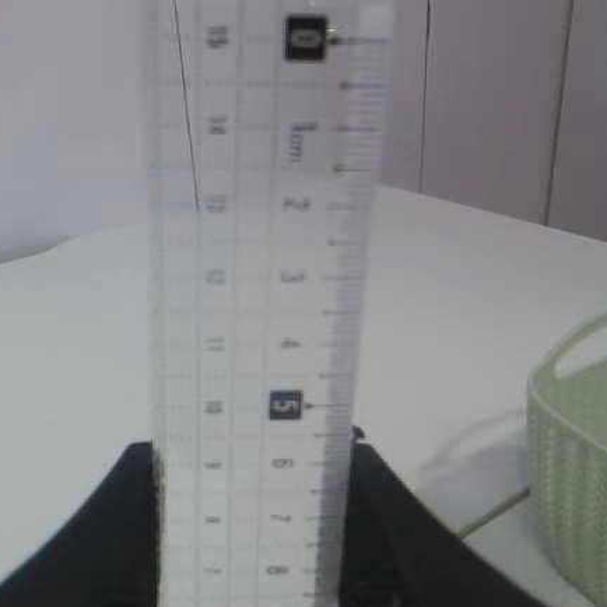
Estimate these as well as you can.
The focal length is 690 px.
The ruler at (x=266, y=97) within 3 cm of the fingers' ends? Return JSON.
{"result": false}
